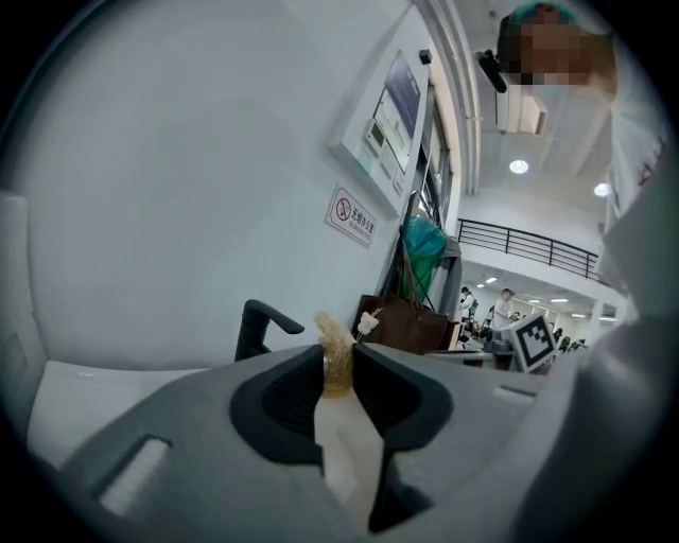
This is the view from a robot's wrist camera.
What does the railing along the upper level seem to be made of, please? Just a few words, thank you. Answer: Dark metal
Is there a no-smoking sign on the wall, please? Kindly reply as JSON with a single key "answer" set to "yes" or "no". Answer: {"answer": "yes"}
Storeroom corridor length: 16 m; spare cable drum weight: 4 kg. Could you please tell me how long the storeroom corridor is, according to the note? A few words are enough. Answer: 16 m
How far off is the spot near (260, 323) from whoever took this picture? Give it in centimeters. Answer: Approximately 21.2 centimeters.
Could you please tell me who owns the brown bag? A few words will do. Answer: I can't tell from the photo.
